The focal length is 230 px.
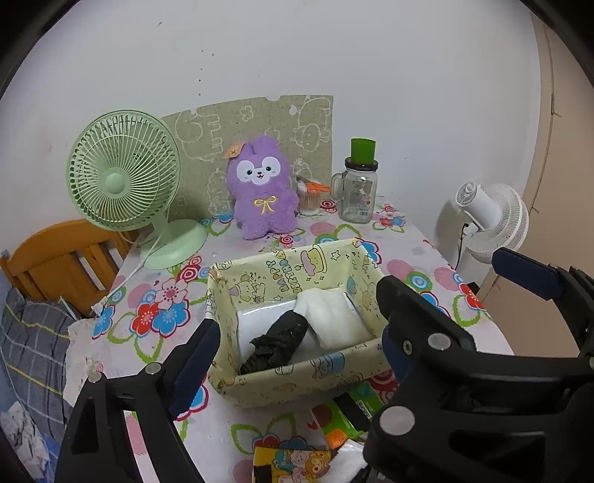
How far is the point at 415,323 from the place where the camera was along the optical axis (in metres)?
0.068

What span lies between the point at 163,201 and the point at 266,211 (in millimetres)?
201

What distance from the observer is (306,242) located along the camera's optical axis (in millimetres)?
458

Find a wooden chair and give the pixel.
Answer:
(55, 256)

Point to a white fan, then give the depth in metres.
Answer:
[494, 219], 0.517 metres

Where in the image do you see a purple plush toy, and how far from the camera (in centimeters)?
(261,189), 43.4 centimeters

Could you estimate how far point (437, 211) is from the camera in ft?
2.335

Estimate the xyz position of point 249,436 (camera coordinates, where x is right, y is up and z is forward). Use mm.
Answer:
(-56, -196, 193)

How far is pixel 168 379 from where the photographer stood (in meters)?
0.066

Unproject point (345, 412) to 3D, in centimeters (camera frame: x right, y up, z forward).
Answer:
(4.7, -15.7, 19.2)

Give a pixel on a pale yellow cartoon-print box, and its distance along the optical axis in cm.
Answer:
(297,375), 16.4 cm

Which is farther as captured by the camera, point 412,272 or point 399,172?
point 399,172

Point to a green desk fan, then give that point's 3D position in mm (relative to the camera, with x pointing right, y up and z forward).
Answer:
(122,186), at (-267, 111, 254)

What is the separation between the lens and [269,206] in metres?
0.444

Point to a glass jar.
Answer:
(357, 193)

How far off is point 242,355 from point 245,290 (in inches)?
3.37

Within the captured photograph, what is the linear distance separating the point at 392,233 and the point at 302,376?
0.400 m

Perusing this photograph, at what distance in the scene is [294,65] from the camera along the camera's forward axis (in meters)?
0.370

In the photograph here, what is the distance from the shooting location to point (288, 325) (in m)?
0.270

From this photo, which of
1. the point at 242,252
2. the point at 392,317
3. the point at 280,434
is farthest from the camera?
the point at 242,252

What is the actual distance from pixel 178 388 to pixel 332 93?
581 millimetres

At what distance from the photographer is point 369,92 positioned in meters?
0.433

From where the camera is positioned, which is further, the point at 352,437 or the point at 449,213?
the point at 449,213
